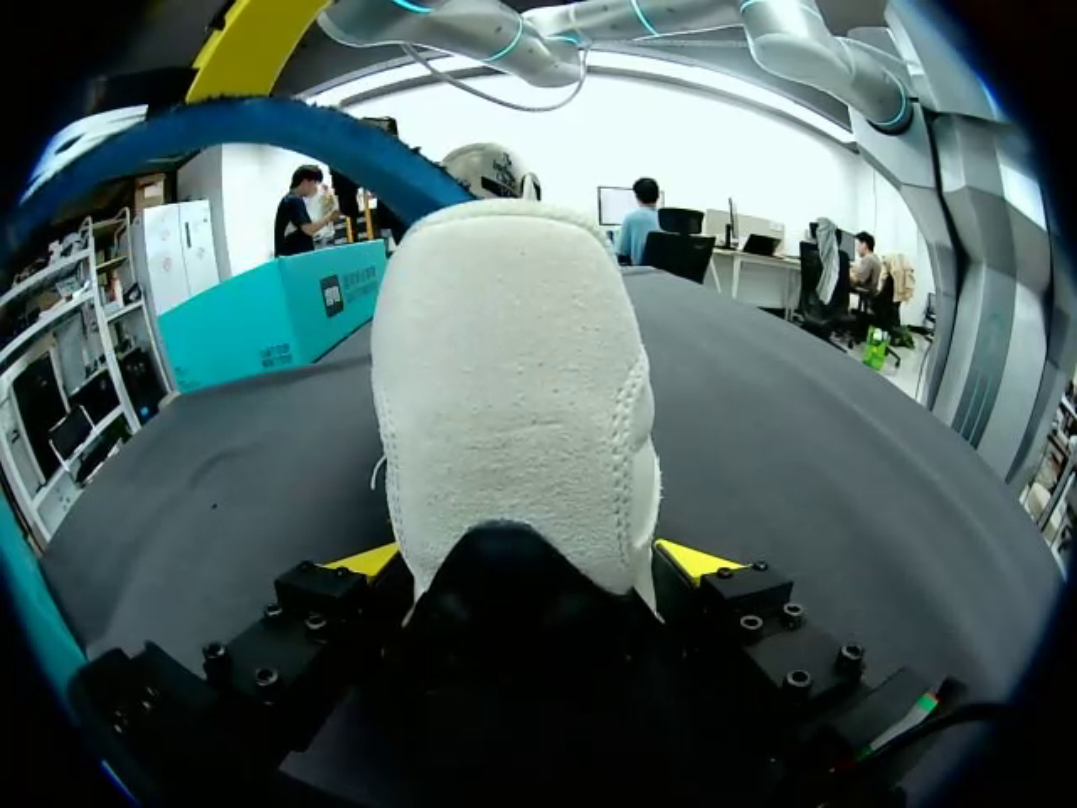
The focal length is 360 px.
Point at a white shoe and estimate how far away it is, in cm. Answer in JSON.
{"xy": [514, 399], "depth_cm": 6.8}
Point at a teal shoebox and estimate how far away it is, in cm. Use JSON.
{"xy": [281, 312], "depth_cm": 32.1}
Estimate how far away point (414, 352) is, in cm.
6.9
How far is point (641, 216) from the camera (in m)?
2.008
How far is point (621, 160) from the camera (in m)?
2.503
